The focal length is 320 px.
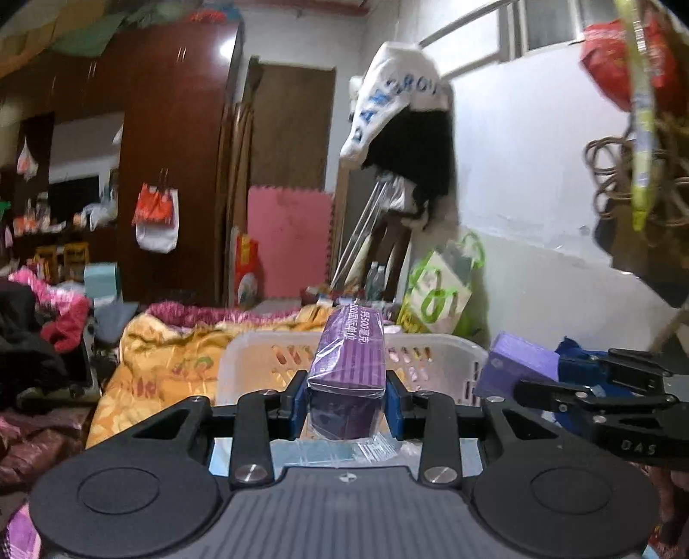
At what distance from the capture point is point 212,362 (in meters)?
0.89

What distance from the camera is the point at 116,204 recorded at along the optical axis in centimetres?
188.1

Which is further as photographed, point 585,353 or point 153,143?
point 153,143

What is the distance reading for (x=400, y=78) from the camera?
1.02 m

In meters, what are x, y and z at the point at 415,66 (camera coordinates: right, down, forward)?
(0.293, -1.010, 1.047)

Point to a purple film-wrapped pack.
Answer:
(349, 357)

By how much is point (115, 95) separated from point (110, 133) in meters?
0.53

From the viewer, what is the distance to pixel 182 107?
1.69 m

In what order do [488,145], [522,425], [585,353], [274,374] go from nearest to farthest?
[522,425] → [274,374] → [585,353] → [488,145]

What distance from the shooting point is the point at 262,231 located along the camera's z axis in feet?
8.30

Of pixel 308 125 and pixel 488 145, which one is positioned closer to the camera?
pixel 488 145

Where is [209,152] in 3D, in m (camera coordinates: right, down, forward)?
(-0.933, -1.055, 1.877)

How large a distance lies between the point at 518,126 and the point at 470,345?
0.90 meters

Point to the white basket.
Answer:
(435, 344)

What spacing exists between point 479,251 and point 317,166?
197.4 cm

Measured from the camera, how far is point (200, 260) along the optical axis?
2.11m

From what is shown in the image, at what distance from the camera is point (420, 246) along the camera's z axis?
1.49m

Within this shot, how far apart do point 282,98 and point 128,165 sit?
1.38m

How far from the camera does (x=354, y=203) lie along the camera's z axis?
258.6 cm
